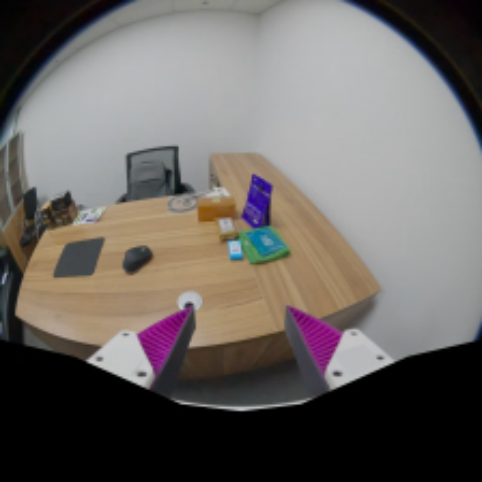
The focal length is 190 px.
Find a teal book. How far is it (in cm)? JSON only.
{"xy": [267, 248], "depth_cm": 63.0}
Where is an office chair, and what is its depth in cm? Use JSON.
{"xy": [151, 171], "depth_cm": 114.9}
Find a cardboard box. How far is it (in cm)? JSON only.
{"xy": [214, 209], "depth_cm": 73.9}
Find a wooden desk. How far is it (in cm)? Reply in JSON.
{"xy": [227, 304], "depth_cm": 49.5}
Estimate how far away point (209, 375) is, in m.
0.821
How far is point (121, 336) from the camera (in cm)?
8.8
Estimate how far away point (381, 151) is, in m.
0.509
